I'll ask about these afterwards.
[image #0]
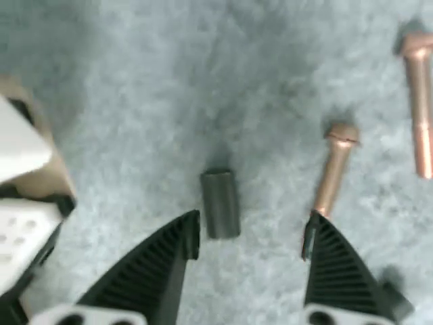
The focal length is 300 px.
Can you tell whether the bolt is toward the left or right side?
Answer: right
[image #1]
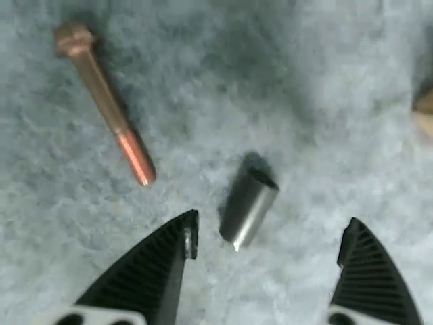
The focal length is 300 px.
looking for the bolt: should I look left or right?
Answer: left
